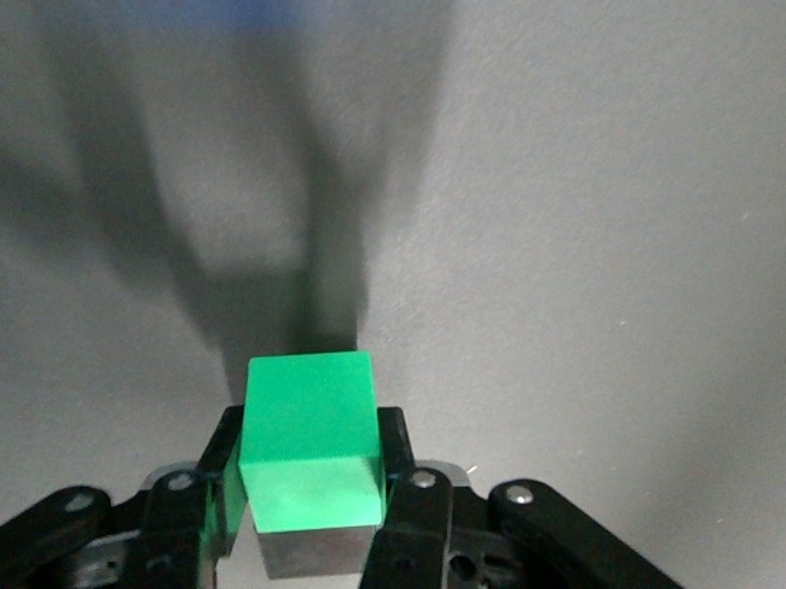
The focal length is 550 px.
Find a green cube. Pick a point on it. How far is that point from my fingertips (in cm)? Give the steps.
Where the fingertips would meet: pixel (315, 462), depth ≈ 16.4 cm
Green cube: pixel (309, 461), depth ≈ 13.0 cm
Forward = object depth − fingertip depth = 13.0 − 16.4 = -3.4 cm
Right of the fingertips ≈ 0.1 cm
Down from the fingertips ≈ -1.3 cm
Straight-line distance = √(forward² + right² + down²) = √((-3.4)² + 0.1² + (-1.3)²) = 3.6 cm
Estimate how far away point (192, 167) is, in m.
0.136
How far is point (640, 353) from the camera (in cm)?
19.4
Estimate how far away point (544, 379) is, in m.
0.197
